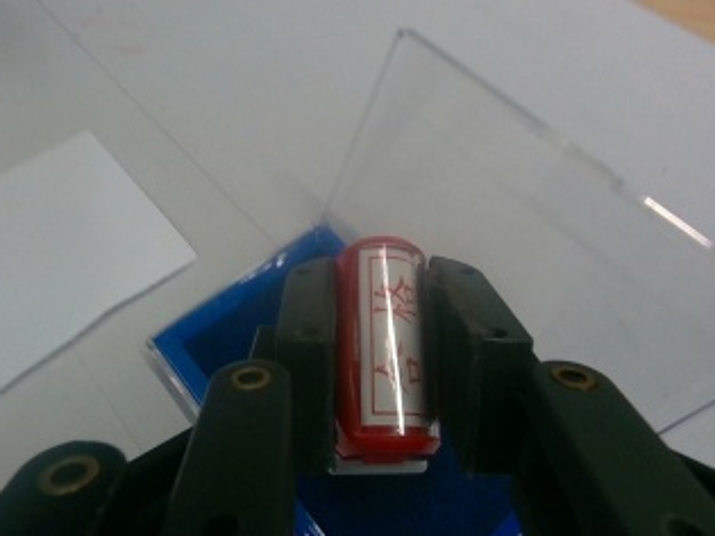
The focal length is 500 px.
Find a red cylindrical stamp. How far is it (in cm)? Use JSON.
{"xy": [387, 419], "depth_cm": 8.3}
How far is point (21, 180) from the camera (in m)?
0.24
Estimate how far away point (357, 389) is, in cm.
8.5
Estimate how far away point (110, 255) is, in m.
0.22
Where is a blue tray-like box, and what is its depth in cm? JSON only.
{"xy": [439, 505], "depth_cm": 15.9}
